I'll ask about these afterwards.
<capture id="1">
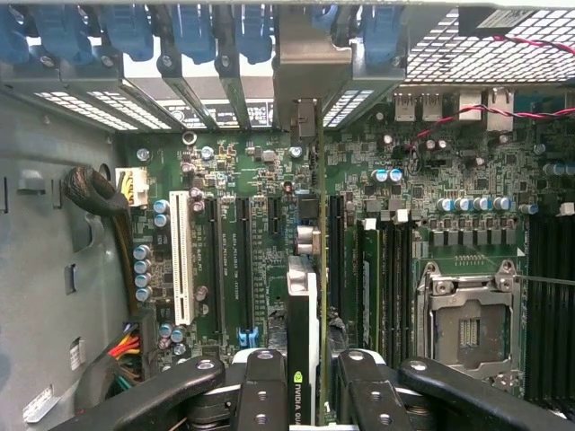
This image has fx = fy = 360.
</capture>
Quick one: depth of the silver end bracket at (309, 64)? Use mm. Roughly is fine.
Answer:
In camera coordinates, the silver end bracket at (309, 64) has a depth of 121 mm.
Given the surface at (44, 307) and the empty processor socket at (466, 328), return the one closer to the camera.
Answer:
Between the surface at (44, 307) and the empty processor socket at (466, 328), the one closer to the camera is the surface at (44, 307).
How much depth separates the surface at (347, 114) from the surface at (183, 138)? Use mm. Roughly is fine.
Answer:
Seen from the camera, the surface at (183, 138) lies further off than the surface at (347, 114) by about 42 mm.
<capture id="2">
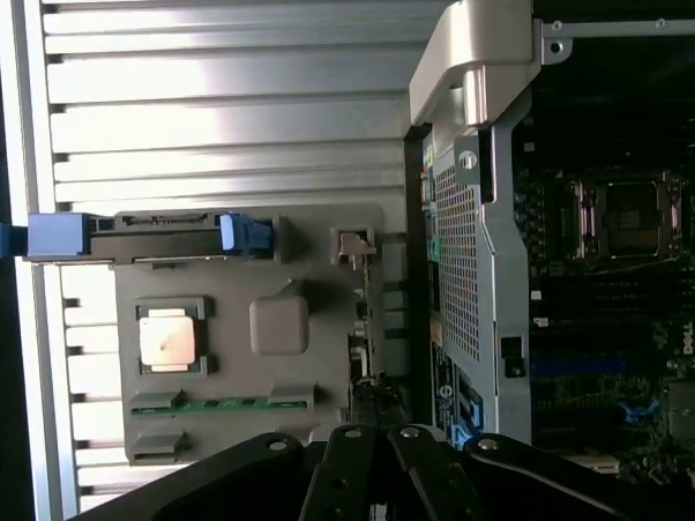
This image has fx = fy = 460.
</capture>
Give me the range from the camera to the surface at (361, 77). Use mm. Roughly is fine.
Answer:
In camera coordinates, the surface at (361, 77) has a depth of 372 mm.
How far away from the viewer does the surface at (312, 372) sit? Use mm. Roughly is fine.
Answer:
The distance between the lens and the surface at (312, 372) is 373 mm.
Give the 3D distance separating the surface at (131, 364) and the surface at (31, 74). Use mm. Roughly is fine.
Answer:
The distance separating the surface at (131, 364) and the surface at (31, 74) is roughly 248 mm.
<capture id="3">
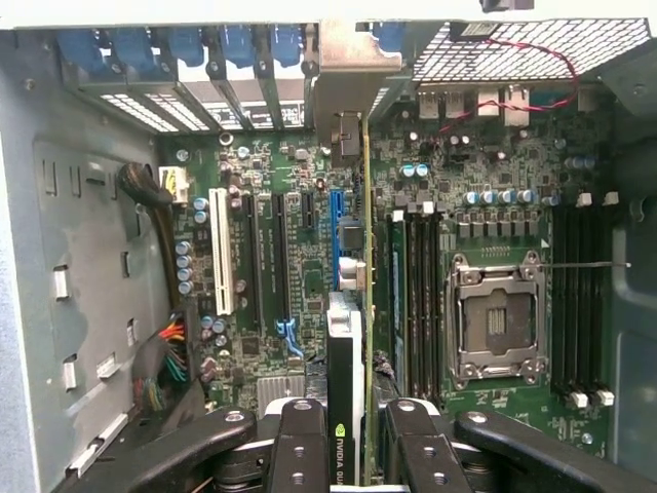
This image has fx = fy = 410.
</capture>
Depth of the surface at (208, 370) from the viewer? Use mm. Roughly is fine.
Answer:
Looking through the camera, the surface at (208, 370) is about 285 mm away.
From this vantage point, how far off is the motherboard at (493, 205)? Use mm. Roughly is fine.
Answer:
From where the picture was taken, the motherboard at (493, 205) is about 293 mm away.
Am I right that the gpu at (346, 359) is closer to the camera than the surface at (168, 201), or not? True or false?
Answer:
true
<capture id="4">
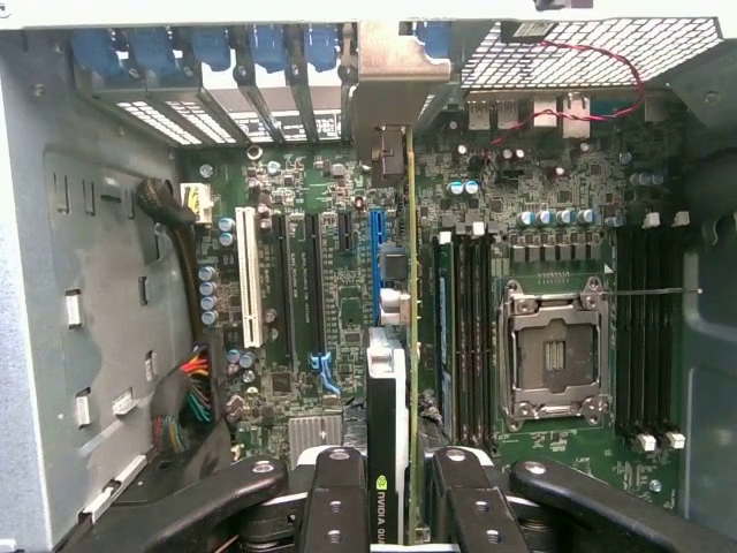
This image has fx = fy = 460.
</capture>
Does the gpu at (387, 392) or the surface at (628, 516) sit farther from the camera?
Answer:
Between the gpu at (387, 392) and the surface at (628, 516), the object deeper in the scene is the gpu at (387, 392).
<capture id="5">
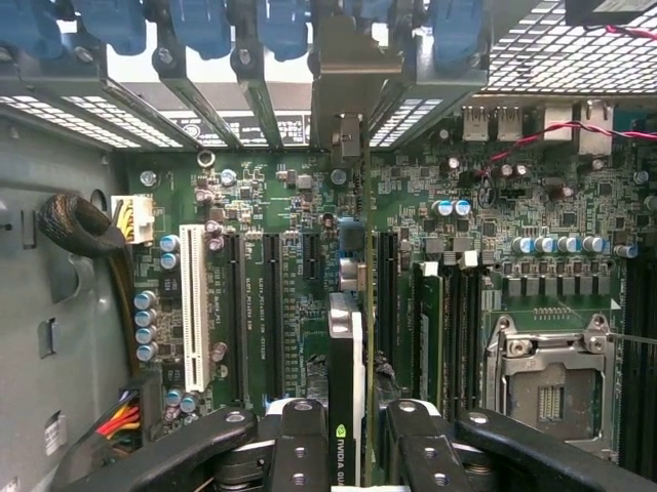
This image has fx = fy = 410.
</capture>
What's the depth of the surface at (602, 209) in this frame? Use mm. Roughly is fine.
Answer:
The camera's distance to the surface at (602, 209) comes out to 225 mm.
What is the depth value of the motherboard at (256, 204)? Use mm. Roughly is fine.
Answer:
In this image, the depth of the motherboard at (256, 204) is roughly 215 mm.
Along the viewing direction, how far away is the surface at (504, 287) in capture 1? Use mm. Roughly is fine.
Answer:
The camera is separated from the surface at (504, 287) in capture 1 by 246 mm.
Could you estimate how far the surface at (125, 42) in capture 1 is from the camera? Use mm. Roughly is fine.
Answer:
Relative to the camera, the surface at (125, 42) in capture 1 sits at a depth of 113 mm.
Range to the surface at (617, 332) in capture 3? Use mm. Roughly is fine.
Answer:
The estimated depth of the surface at (617, 332) in capture 3 from the camera is 302 mm.
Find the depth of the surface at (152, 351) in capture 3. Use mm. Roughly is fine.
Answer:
Seen from the camera, the surface at (152, 351) in capture 3 lies at a depth of 228 mm.
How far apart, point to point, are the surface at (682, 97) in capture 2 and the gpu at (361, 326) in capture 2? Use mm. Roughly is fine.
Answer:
The surface at (682, 97) in capture 2 and the gpu at (361, 326) in capture 2 sit about 306 mm from each other.
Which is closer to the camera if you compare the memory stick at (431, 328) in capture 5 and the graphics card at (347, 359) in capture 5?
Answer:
Of the memory stick at (431, 328) in capture 5 and the graphics card at (347, 359) in capture 5, the camera is closer to the graphics card.
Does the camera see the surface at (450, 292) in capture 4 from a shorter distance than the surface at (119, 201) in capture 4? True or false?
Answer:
false
